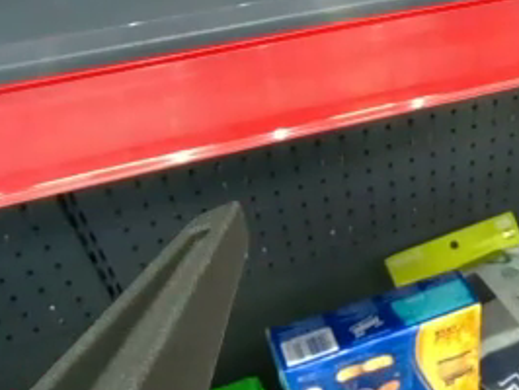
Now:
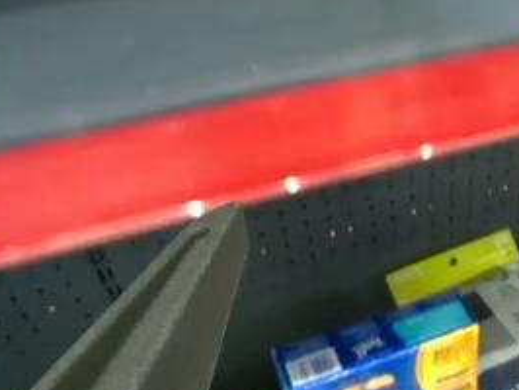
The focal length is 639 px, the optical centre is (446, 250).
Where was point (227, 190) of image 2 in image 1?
[212, 140]
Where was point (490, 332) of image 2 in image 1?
[493, 315]
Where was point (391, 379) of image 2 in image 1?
[389, 360]
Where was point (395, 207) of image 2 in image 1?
[394, 188]
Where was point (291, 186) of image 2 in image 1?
[280, 137]
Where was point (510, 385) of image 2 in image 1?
[513, 368]
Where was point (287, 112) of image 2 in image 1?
[275, 56]
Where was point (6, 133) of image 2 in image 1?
out of view
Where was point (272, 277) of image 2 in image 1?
[268, 260]
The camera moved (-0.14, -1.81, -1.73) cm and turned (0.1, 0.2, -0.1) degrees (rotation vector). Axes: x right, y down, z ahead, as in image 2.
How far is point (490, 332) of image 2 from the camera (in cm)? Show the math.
In image 1: (493, 315)
Lens distortion: small
With the camera's turn undone = (493, 315) rotated by (-0.1, -0.2, 0.1) degrees = (491, 316)
Disparity in y = 316 - 332 = -16 px
Pixels from centre = 316 - 250 = 66 px
Depth = (focal length * move down - pixels from centre * move ahead) / disparity = (639 * (-1.81) - 66 * (-1.73)) / (-16) = (-1156.59 - (-114.18)) / (-16) = -1042.41 / (-16) = 65.2 cm
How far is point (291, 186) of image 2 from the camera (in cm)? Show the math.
In image 1: (280, 137)
Lens distortion: small
With the camera's turn undone = (280, 137) rotated by (-0.1, -0.2, 0.1) degrees = (278, 138)
Disparity in y = 138 - 186 = -48 px
Pixels from centre = 138 - 250 = -112 px
Depth = (focal length * move down - pixels from centre * move ahead) / disparity = (639 * (-1.81) - (-112) * (-1.73)) / (-48) = (-1156.59 - 193.76) / (-48) = -1350.35 / (-48) = 28.1 cm
